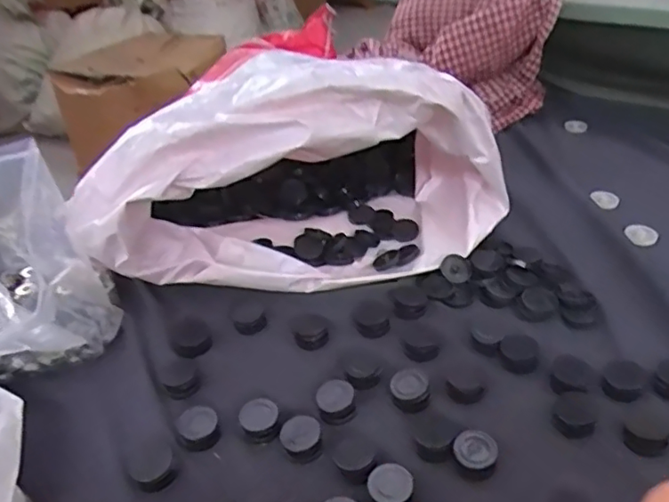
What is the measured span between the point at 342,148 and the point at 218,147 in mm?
123

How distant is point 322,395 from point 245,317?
0.14 m

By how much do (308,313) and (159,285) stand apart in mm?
156

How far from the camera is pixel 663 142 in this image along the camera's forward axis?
35.75 inches

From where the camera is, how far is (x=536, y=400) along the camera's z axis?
1.660 ft

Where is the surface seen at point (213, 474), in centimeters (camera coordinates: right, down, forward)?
(-9.7, 17.8, 47.7)

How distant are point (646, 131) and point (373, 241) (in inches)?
20.47

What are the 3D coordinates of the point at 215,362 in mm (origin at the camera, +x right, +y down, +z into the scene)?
(-114, 107, 575)

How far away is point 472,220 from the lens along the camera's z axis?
67.7 cm

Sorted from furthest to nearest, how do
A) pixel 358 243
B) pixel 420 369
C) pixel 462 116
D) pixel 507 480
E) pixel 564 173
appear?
1. pixel 564 173
2. pixel 358 243
3. pixel 462 116
4. pixel 420 369
5. pixel 507 480

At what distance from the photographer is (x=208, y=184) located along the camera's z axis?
58.2 centimetres

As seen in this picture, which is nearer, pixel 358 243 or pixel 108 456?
pixel 108 456

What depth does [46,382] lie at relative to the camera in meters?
0.56

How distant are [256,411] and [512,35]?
657mm

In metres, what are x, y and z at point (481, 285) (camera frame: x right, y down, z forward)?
(0.154, 0.036, 0.627)

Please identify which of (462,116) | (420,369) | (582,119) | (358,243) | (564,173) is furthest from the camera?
(582,119)

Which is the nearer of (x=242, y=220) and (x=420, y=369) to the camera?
(x=420, y=369)

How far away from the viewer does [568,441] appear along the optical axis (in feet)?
1.55

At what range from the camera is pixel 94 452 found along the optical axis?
49.1cm

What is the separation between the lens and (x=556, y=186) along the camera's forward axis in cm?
78.4

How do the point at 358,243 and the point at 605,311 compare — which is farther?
the point at 358,243

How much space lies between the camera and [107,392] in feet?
1.80

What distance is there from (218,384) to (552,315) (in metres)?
0.33
